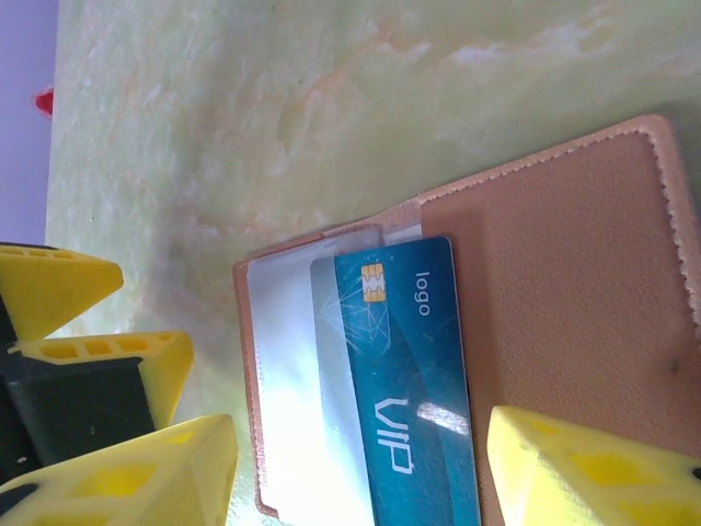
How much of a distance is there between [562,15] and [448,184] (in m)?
0.048

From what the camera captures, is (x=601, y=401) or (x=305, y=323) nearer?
(x=601, y=401)

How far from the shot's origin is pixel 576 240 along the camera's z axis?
99 mm

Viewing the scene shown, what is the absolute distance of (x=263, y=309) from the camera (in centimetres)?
18.1

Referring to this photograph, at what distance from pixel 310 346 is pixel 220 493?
0.076 metres

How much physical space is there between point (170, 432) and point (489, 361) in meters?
0.078

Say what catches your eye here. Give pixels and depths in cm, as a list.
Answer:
- card holder (570, 285): 9.9 cm
- blue credit card (411, 374): 12.6 cm

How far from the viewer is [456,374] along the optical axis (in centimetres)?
11.7

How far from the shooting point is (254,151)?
19.2 cm

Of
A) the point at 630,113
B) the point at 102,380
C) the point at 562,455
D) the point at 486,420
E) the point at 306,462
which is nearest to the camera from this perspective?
the point at 562,455

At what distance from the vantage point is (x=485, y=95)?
0.115 m

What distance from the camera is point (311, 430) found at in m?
0.158

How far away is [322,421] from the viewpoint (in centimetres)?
15.4

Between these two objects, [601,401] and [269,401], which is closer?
[601,401]

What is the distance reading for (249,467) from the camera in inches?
7.52

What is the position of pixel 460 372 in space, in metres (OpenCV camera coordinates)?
(0.029, 0.030, 0.116)

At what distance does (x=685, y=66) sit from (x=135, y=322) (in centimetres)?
31.0

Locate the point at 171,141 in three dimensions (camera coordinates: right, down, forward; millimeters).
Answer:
(-109, -73, 255)
